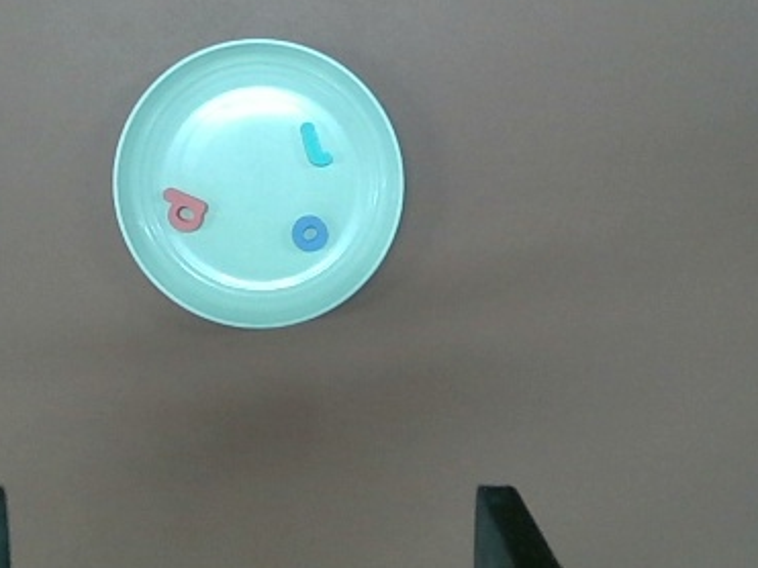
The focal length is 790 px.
Question: Before I do anything, I need to know how wide the green plate at column 258, row 156 is. Round it. Reply in plain English.
Answer: 20cm wide.

